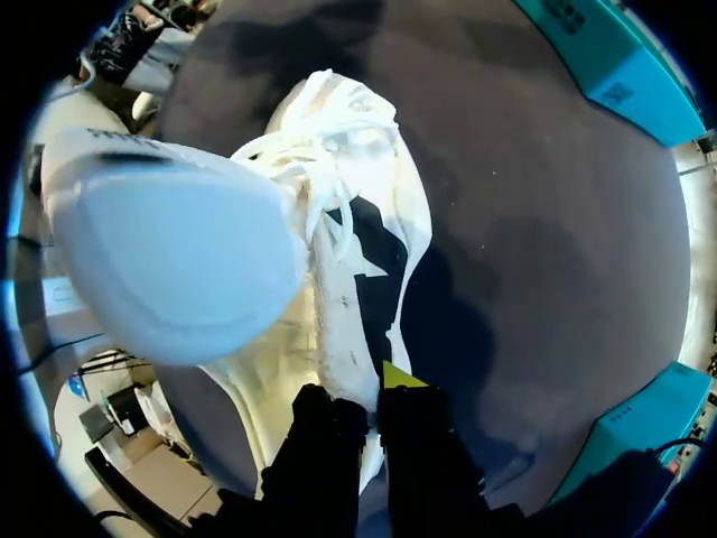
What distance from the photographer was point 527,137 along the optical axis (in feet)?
0.502

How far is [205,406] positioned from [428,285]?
0.314 meters

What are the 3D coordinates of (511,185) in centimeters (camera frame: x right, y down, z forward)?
(11.3, -7.4, 16.0)

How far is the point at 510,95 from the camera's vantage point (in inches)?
5.91

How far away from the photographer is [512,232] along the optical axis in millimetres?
163

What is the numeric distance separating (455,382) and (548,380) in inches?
3.98

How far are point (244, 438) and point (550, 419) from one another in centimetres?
36.3

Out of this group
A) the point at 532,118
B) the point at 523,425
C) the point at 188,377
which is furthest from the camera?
the point at 188,377

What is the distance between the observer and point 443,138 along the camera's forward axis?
0.538ft

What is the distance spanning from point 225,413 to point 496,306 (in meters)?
0.319

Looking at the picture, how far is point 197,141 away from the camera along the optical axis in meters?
0.193

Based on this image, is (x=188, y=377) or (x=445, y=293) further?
(x=188, y=377)

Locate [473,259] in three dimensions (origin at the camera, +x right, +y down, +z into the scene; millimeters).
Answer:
(76, -12, 169)

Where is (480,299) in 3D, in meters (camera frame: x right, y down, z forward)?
(0.083, 0.019, 0.170)

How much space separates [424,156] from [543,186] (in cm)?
11.0

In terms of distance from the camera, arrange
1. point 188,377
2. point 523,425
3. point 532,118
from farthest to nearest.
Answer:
point 188,377
point 523,425
point 532,118

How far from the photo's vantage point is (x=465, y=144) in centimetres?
16.2

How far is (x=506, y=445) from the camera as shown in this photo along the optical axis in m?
0.174

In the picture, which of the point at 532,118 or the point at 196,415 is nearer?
the point at 532,118

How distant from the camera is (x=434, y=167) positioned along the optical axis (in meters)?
0.167

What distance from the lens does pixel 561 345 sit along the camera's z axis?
6.38 inches

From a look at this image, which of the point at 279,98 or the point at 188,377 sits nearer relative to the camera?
the point at 279,98

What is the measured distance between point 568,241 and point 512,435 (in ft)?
0.657
